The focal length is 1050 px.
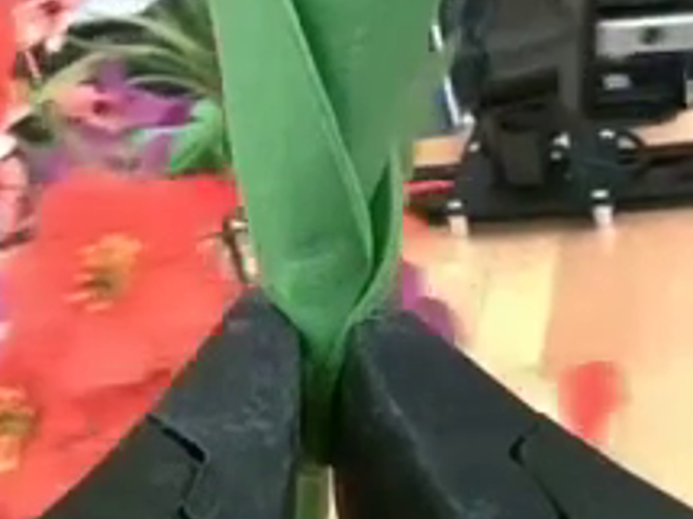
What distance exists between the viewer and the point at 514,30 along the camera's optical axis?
0.733 m

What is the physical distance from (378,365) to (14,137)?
30.2cm

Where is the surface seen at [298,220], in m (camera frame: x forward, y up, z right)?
(0.098, 0.004, -0.005)

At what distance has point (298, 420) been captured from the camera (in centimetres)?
7.8

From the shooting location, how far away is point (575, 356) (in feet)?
2.182

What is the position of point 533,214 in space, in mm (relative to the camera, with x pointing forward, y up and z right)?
(814, 36, 137)

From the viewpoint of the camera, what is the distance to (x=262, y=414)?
7.6cm

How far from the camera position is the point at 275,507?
64 mm

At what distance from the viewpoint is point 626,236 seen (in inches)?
30.58

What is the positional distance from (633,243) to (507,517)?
72.7cm

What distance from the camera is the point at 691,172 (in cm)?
79.4

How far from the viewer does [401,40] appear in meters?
0.094

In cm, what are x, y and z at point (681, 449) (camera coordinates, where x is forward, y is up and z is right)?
(57.8, -9.6, 16.9)

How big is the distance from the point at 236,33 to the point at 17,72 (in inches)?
11.48

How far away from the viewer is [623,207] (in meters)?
0.799
